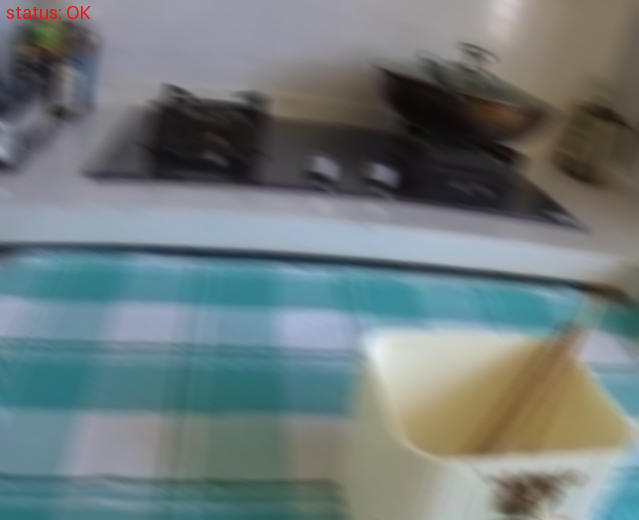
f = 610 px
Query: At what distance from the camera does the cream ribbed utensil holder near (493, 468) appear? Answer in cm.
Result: 29.7 cm
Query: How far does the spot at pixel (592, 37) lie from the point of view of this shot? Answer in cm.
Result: 124.4 cm
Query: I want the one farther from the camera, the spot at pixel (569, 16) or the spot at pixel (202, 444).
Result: The spot at pixel (569, 16)
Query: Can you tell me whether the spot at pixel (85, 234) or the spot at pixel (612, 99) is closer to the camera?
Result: The spot at pixel (85, 234)
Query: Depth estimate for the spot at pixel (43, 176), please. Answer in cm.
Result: 78.0 cm
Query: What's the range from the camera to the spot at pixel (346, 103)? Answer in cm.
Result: 126.8 cm
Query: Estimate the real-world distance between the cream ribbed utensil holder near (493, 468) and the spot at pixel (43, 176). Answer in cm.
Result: 71.8 cm
